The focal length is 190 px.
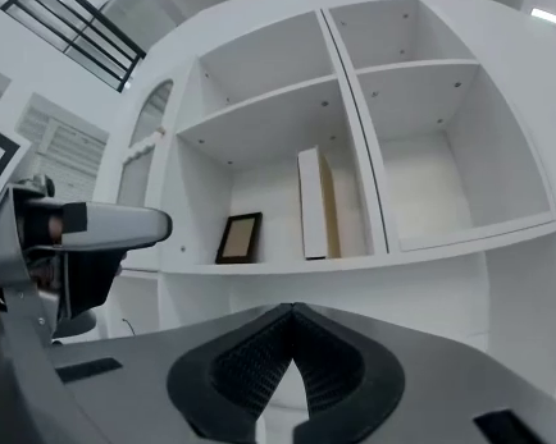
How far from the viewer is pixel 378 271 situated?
41.3cm

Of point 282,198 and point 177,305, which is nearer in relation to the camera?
point 177,305

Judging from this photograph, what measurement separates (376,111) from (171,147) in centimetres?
47.2

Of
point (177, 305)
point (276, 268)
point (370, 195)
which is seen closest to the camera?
point (370, 195)

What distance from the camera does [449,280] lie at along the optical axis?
1.119 feet

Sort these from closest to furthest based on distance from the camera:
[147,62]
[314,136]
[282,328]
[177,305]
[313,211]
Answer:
1. [282,328]
2. [313,211]
3. [177,305]
4. [314,136]
5. [147,62]

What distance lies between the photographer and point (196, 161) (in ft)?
1.579

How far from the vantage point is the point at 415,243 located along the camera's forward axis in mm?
201

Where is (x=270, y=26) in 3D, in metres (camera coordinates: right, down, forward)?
(-0.036, -0.538, 0.386)

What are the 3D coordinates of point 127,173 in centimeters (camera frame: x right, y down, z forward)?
(-43.6, -13.0, 48.0)

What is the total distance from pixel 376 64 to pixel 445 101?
1.040 ft

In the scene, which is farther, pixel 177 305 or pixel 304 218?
pixel 177 305

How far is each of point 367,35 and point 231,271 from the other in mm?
692

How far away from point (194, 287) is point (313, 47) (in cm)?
73.0

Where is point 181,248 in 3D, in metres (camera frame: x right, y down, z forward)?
(-0.216, 0.062, 0.416)

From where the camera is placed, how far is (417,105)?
0.315m

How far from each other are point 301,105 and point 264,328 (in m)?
0.389

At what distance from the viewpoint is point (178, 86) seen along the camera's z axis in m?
0.450

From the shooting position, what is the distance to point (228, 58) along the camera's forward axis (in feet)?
1.580

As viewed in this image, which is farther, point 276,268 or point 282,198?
point 282,198

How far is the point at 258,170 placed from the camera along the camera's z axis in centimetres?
58.9

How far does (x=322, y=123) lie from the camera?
401 mm

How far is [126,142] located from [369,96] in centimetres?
69.8
